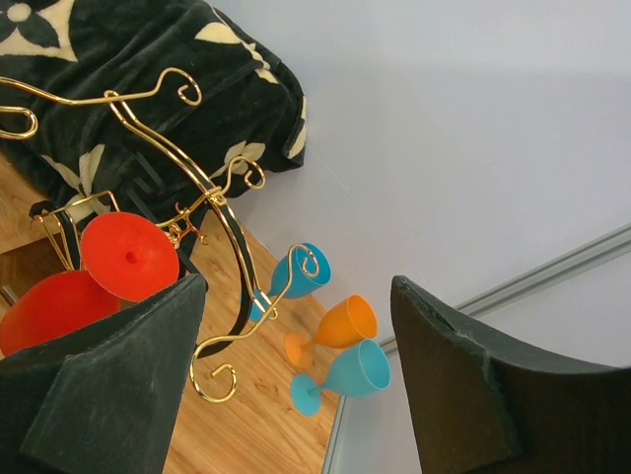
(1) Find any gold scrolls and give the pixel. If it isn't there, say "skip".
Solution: column 219, row 211
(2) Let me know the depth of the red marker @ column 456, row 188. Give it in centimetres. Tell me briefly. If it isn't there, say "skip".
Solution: skip
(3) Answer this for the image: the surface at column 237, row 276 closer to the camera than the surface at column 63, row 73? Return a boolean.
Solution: false
